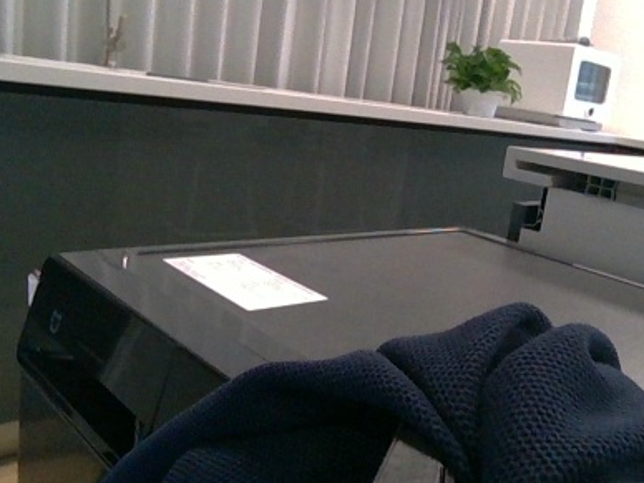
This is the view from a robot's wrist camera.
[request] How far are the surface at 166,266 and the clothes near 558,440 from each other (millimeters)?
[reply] The straight-line distance between the surface at 166,266 and the clothes near 558,440 is 485mm.
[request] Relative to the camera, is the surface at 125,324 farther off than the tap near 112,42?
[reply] no
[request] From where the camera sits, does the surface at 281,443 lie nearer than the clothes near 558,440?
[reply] no
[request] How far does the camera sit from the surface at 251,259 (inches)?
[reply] Along the camera's viewing axis, the surface at 251,259 is 23.2in out.
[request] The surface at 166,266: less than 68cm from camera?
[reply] yes
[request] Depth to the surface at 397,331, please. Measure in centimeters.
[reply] The surface at 397,331 lies at roughly 46.4cm from the camera.
